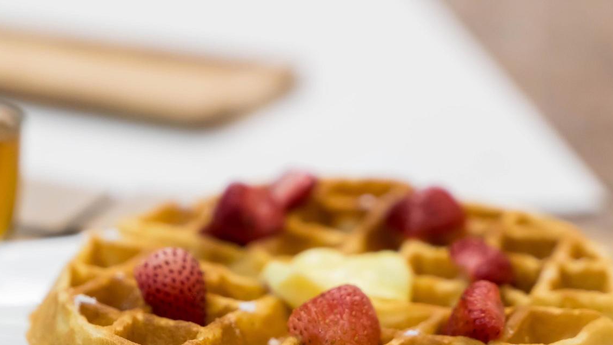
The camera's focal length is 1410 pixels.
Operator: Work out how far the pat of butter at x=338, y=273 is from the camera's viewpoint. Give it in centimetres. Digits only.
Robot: 43
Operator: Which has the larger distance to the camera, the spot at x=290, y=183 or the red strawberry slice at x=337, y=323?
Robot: spot at x=290, y=183
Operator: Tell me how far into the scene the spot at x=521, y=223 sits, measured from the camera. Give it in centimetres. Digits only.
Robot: 51
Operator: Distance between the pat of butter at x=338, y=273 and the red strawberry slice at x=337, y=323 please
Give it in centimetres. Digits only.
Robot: 4
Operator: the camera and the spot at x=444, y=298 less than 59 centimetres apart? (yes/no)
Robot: Yes.
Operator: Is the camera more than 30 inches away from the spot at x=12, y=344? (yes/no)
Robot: No.
